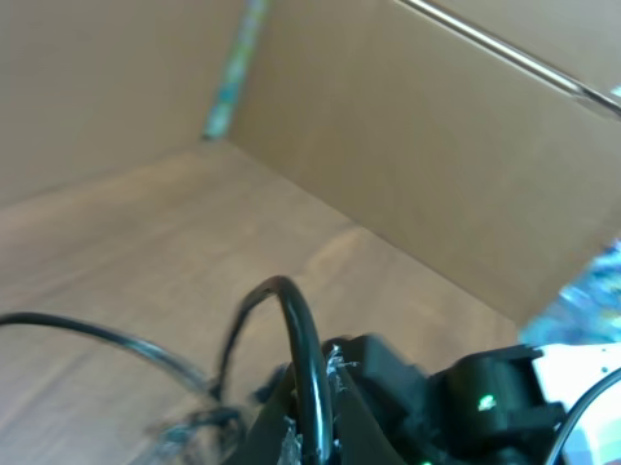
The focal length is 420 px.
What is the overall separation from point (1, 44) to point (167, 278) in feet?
1.113

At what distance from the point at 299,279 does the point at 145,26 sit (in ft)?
1.528

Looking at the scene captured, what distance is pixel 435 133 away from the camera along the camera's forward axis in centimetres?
82.1

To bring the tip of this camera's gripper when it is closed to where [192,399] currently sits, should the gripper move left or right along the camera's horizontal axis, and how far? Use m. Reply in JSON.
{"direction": "left", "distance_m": 0.136}

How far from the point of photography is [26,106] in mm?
547

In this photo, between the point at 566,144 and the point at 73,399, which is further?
the point at 566,144

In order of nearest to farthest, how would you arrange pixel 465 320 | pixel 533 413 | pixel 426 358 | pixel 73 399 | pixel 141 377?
pixel 533 413
pixel 73 399
pixel 141 377
pixel 426 358
pixel 465 320

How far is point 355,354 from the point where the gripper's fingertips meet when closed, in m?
0.192

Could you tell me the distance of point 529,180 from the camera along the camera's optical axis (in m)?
0.785

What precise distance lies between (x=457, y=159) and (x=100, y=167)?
657mm

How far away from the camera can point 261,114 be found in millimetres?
953

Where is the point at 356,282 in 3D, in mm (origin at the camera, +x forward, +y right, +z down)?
(780, 86, 92)

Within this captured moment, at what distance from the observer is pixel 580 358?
0.887 ft

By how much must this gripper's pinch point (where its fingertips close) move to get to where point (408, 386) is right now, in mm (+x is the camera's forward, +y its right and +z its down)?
(192, 66, 73)

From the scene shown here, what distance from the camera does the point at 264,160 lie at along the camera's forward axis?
99.3cm

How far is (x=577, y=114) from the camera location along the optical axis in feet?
2.348

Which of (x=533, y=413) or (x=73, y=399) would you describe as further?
(x=73, y=399)

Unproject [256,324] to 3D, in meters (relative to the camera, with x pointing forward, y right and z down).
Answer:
(0.605, -0.076, 0.133)

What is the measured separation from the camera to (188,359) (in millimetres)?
520

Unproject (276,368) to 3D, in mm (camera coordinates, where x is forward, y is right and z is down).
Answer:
(558, -45, 181)

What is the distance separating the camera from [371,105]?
0.847m

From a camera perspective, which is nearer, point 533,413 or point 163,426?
point 533,413

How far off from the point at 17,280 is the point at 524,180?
827 millimetres

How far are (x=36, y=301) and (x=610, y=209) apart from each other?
36.19 inches

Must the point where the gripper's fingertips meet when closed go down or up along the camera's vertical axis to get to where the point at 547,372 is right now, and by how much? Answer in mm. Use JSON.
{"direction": "down", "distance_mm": 58}

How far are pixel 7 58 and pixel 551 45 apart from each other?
795 mm

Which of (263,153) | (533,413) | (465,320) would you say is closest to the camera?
(533,413)
